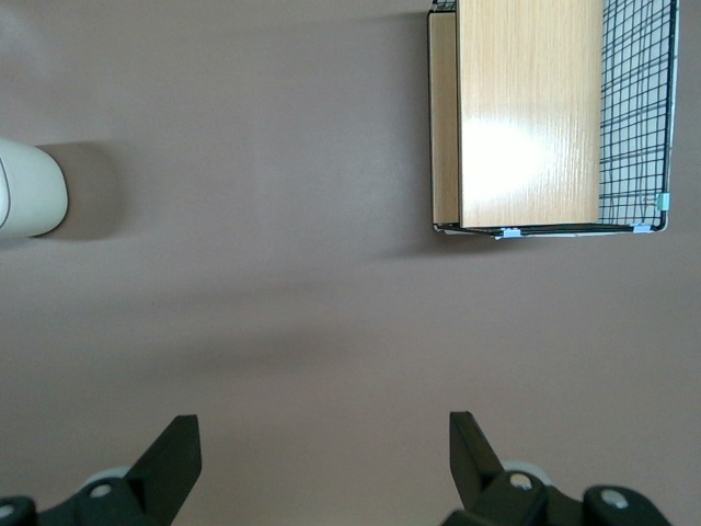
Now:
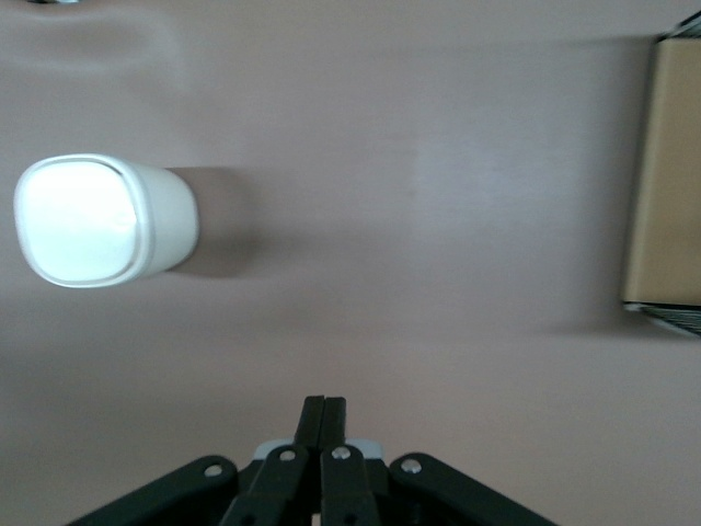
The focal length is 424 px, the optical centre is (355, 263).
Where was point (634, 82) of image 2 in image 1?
[417, 49]
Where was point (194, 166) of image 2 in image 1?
[61, 142]
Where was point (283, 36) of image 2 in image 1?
[127, 26]
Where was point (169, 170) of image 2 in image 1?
[37, 147]
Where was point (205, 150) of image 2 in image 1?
[68, 129]
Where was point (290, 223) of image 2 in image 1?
[152, 186]
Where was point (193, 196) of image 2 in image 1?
[59, 169]
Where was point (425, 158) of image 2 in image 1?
[259, 121]
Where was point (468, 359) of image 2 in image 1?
[317, 289]
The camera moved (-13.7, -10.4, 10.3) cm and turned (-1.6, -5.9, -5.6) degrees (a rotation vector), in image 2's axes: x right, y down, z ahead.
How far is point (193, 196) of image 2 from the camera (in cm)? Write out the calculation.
In image 1: (59, 169)
Lens distortion: small
Corrected for the turn = (59, 169) rotated by (1.6, 5.9, 5.6) degrees = (128, 138)
Disparity in x = 128 - 193 = -65 px
Pixels from centre = 128 - 355 = -227 px
Depth = (focal length * move right - pixels from centre * move ahead) / disparity = (424 * (-13.7) - (-227) * 10.3) / (-65) = (-5808.8 - (-2338.1)) / (-65) = -3470.7 / (-65) = 53.4 cm
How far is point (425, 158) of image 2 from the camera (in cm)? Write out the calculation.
In image 1: (259, 121)
Lens distortion: small
Corrected for the turn = (259, 121) rotated by (1.6, 5.9, 5.6) degrees = (318, 104)
Disparity in x = 318 - 425 = -107 px
Pixels from centre = 318 - 355 = -37 px
Depth = (focal length * move right - pixels from centre * move ahead) / disparity = (424 * (-13.7) - (-37) * 10.3) / (-107) = (-5808.8 - (-381.1)) / (-107) = -5427.7 / (-107) = 50.7 cm
